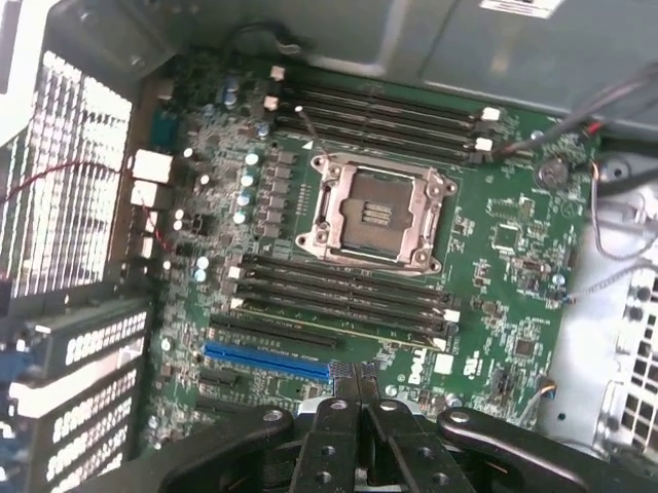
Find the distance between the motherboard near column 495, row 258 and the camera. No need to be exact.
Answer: The motherboard near column 495, row 258 sits about 29cm away.
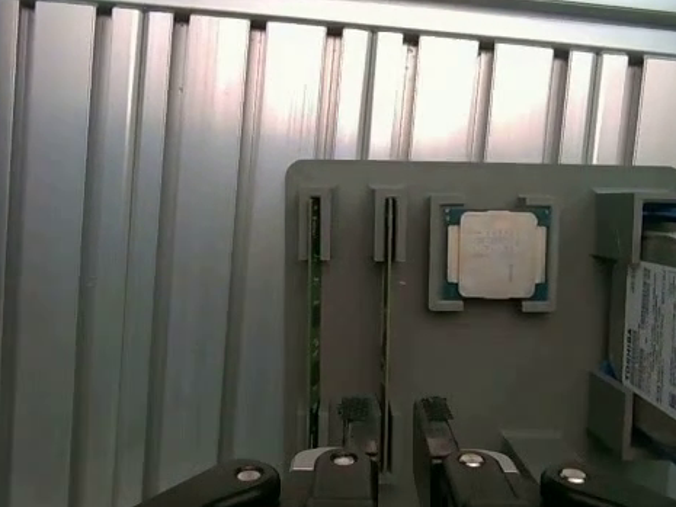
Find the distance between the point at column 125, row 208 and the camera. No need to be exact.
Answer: The point at column 125, row 208 sits about 30cm away.
